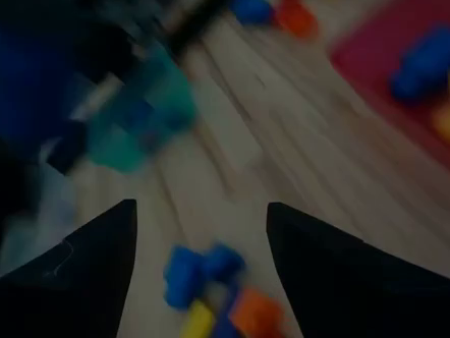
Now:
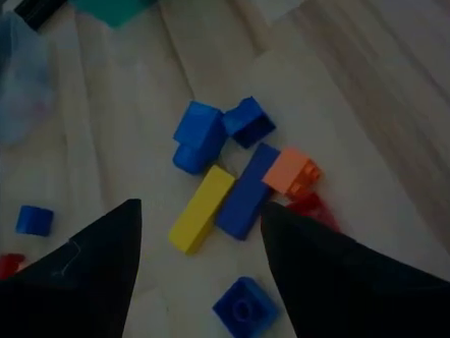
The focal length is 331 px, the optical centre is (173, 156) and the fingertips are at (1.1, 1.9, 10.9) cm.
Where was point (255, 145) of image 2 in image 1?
[230, 282]
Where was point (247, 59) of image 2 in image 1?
[221, 199]
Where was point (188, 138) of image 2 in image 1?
[174, 279]
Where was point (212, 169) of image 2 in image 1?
[196, 305]
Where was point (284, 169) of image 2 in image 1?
[246, 311]
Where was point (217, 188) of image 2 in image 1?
[199, 325]
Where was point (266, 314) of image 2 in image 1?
out of view
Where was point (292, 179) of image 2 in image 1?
[255, 324]
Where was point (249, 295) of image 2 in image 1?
out of view
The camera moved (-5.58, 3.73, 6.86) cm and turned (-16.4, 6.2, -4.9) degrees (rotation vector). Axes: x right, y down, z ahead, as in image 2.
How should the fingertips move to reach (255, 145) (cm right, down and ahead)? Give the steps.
Same point in image 1: (230, 282)
Lens distortion: small
With the camera's turn undone = (230, 282) rotated by (16.4, -6.2, 4.9) degrees = (185, 183)
Parallax in x = 185 - 255 = -70 px
Pixels from centre = 185 - 173 = 12 px
Depth = (focal length * move right - pixels from centre * move ahead) / parallax = (331 * (-5.58) - 12 * 6.86) / (-70) = (-1846.98 - 82.32) / (-70) = -1929.3 / (-70) = 27.6 cm
Right of the camera = (x - centre x) * depth / focal length = (255 - 173) * 27.6 / 331 = 6.8 cm
Down from the camera = (y - centre y) * depth / focal length = (145 - 156) * 27.6 / 331 = -0.9 cm
From the fingertips = (right, down, depth) - fingertips = (6.8, -0.9, 27.6) - (1.1, 1.9, 10.9) = (5.7, -2.8, 16.7) cm
Is that point where the fingertips would close? no
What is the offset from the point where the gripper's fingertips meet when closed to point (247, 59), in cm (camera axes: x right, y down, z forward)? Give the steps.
Same point in image 1: (221, 199)
Lens distortion: small
With the camera's turn undone = (221, 199) rotated by (16.4, -6.2, 4.9) degrees = (185, 106)
Parallax in x = 185 - 247 = -62 px
Pixels from centre = 185 - 173 = 12 px
Depth = (focal length * move right - pixels from centre * move ahead) / parallax = (331 * (-5.58) - 12 * 6.86) / (-62) = (-1846.98 - 82.32) / (-62) = -1929.3 / (-62) = 31.1 cm
Right of the camera = (x - centre x) * depth / focal length = (247 - 173) * 31.1 / 331 = 7.0 cm
Down from the camera = (y - centre y) * depth / focal length = (59 - 156) * 31.1 / 331 = -9.1 cm
From the fingertips = (right, down, depth) - fingertips = (7.0, -9.1, 31.1) - (1.1, 1.9, 10.9) = (5.9, -11.0, 20.2) cm
Is that point where the fingertips would close? no
